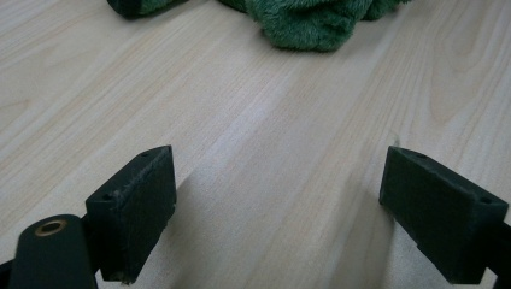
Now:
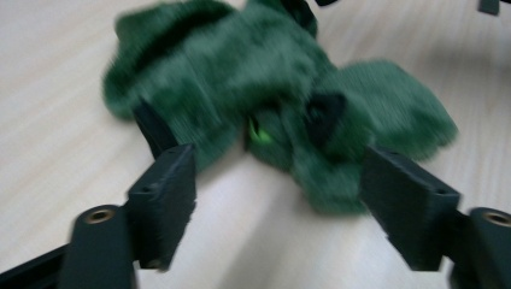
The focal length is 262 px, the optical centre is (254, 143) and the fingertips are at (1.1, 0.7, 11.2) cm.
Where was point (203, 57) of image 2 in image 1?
out of view
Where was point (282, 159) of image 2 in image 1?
[239, 2]
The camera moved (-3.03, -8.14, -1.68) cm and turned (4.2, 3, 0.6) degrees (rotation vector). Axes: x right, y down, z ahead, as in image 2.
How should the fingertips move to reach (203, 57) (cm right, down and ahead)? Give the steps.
Same point in image 1: out of view, so can't triangulate
Depth ≈ 16.3 cm
Right of the camera = (x - centre x) × depth / focal length = (203 - 254) × 16.3 / 262 = -3.2 cm
Down from the camera = (y - centre y) × depth / focal length = (57 - 143) × 16.3 / 262 = -5.4 cm
From the fingertips = (right, down, depth) - fingertips = (-3.2, -5.4, 16.3) - (1.1, 0.7, 11.2) = (-4.3, -6.1, 5.1) cm
Between the fingers? no
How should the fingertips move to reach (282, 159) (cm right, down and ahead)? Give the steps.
Same point in image 1: (239, 2)
Lens distortion: small
With the camera's turn undone = (239, 2) rotated by (-4.2, -3, -0.6) degrees = (225, 26)
Parallax in y = 26 - 159 = -133 px
Pixels from centre = 26 - 143 = -117 px
Depth = (focal length × move down - pixels from centre × move ahead) / parallax = (262 × (-8.14) - (-117) × (-1.68)) / (-133) = (-2132.68 - 196.56) / (-133) = -2329.24 / (-133) = 17.5 cm
Right of the camera = (x - centre x) × depth / focal length = (282 - 254) × 17.5 / 262 = 1.9 cm
Down from the camera = (y - centre y) × depth / focal length = (159 - 143) × 17.5 / 262 = 1.1 cm
From the fingertips = (right, down, depth) - fingertips = (1.9, 1.1, 17.5) - (1.1, 0.7, 11.2) = (0.8, 0.4, 6.3) cm
Between the fingers? no
